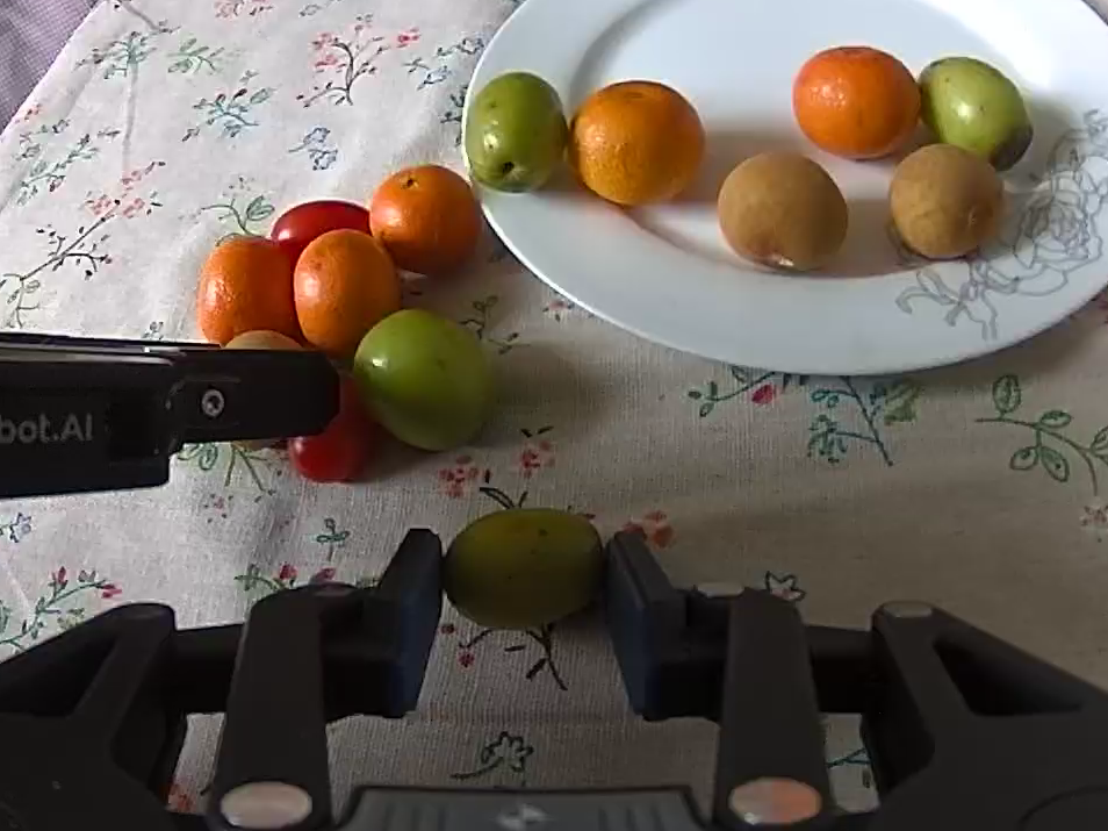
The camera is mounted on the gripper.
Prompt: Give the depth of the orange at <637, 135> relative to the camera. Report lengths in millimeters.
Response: 205 mm

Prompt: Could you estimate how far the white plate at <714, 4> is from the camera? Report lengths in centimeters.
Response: 27.2 cm

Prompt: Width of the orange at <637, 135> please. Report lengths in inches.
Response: 1.3 in

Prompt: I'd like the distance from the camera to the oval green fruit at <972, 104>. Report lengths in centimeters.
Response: 18.8 cm

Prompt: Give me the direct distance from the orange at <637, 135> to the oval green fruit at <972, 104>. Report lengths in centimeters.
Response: 8.6 cm

